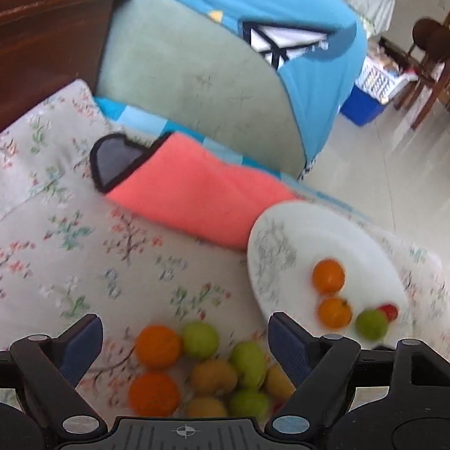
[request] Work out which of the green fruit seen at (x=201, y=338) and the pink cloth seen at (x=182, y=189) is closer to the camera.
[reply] the green fruit
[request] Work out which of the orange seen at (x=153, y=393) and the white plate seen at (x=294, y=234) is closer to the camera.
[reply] the orange
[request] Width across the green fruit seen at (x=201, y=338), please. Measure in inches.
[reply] 1.0 in
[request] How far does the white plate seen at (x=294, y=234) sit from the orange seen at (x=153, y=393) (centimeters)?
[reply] 22.3 cm
